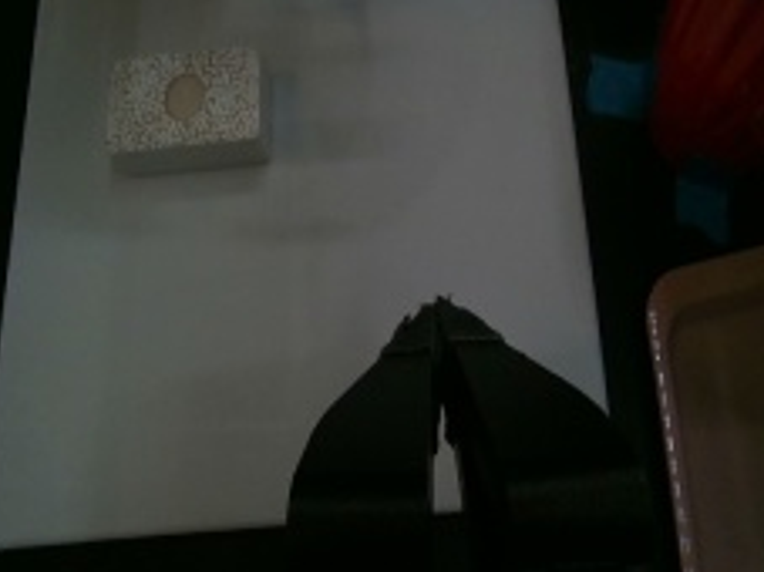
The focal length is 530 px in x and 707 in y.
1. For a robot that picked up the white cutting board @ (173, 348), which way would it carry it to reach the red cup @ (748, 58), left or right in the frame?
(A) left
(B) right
(B) right
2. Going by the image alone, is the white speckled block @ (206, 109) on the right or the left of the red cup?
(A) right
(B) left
(B) left
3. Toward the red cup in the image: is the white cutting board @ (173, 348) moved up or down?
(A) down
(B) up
(B) up
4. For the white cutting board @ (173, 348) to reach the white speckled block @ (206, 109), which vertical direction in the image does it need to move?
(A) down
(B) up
(B) up
